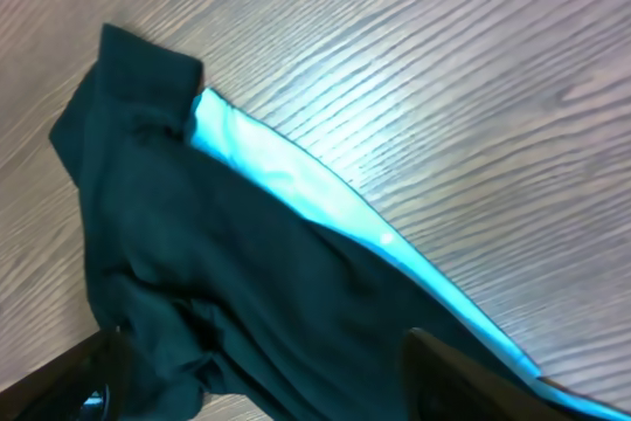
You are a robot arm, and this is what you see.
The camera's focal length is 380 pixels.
Q1. How far apart sideways are the gripper tips and the light blue fabric garment seen at (233, 136), and in what direction? Use centimetres.
A1. Best guess: 3 centimeters to the left.

Q2. What's the approach-axis offset to the light blue fabric garment seen at (233, 136) from the fingertips? Use centimetres.
A2. Roughly 26 centimeters ahead of the tips.

Q3. What is the depth gap between the gripper fingertips and the dark fabric seen at (263, 311), along the approach direction only? Use centimetres.
A3. It's 19 centimeters.

